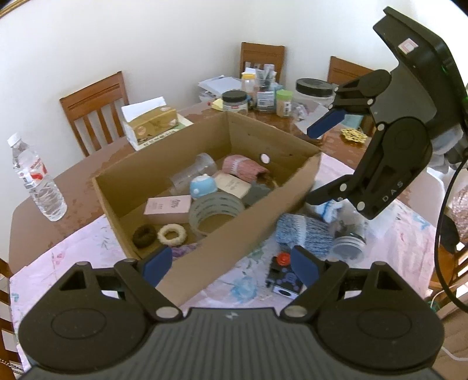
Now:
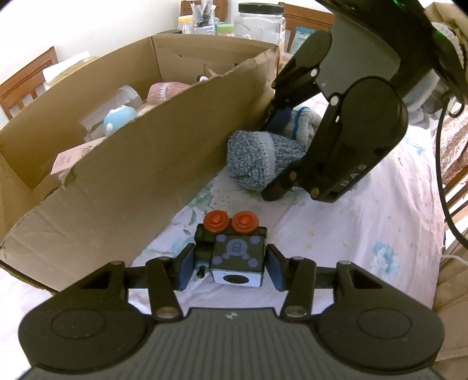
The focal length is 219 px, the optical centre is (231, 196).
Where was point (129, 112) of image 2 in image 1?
[211, 183]
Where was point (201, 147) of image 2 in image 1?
[262, 225]
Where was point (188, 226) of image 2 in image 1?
[246, 269]
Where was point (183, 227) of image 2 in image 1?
[243, 270]
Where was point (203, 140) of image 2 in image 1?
[264, 222]
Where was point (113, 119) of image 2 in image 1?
[199, 186]
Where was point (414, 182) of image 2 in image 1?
[408, 254]
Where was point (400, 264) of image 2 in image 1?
hidden
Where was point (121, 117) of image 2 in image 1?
[206, 186]
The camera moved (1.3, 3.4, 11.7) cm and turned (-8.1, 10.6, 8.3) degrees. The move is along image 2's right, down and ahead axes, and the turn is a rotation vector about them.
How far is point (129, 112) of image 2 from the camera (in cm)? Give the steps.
In image 1: (211, 183)
Lens distortion: too large to triangulate
Estimated depth: about 21.7 cm
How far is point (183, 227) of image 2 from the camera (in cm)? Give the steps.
In image 1: (243, 270)
Lens distortion: small
With the camera's turn undone = (243, 270) rotated by (8.1, -10.6, -8.3) degrees = (211, 238)
Parallax in x = 211 - 183 = 28 px
Pixels from centre = 211 - 231 = -20 px
Depth = (focal length * move right - pixels from centre * move ahead) / parallax = (219 * 1.3 - (-20) * 11.7) / 28 = (284.7 - (-234)) / 28 = 518.7 / 28 = 18.5 cm
